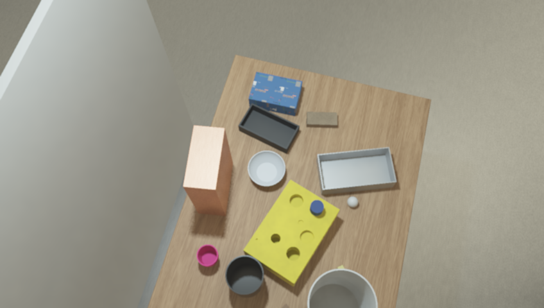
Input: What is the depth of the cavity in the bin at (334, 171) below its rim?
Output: 42 millimeters
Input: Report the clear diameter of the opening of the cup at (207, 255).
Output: 44 millimeters
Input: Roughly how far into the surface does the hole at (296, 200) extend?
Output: 18 millimeters
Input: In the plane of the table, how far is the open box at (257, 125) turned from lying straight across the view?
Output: 28°
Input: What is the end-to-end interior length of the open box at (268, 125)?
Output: 132 millimeters
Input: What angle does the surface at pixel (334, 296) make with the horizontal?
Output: 0°
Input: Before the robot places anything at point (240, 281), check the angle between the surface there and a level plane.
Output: 0°
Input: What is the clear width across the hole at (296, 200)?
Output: 33 millimeters
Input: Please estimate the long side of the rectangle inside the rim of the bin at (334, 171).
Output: 176 millimeters
